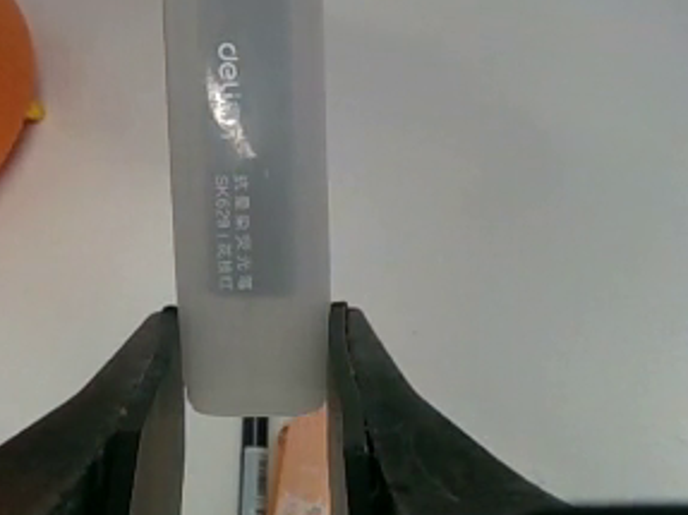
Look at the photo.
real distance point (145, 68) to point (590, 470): 24.7cm
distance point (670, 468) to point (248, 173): 21.7cm
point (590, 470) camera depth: 30.9cm
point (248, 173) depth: 13.6cm
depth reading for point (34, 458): 8.9cm
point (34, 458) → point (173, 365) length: 3.8cm
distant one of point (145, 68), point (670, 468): point (145, 68)
